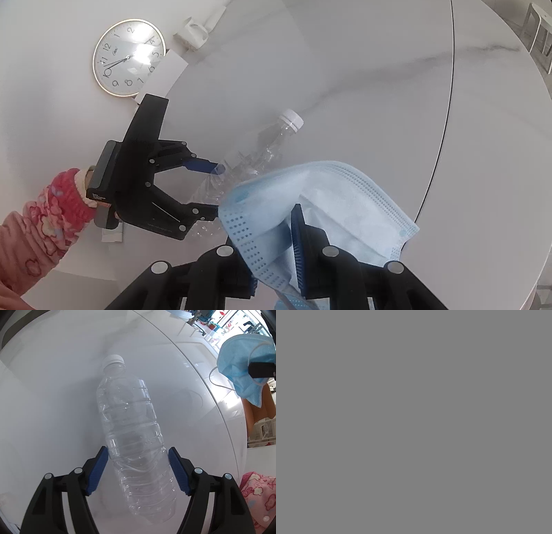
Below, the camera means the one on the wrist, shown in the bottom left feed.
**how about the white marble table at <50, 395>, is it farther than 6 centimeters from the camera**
Yes

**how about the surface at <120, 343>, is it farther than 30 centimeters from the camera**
No

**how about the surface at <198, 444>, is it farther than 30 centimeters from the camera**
No

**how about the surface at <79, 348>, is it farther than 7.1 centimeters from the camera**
Yes

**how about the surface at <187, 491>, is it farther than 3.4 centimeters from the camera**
Yes

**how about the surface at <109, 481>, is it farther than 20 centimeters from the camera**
No

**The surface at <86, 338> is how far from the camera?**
18.0 centimeters

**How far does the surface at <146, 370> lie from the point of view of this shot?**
19.1 centimeters

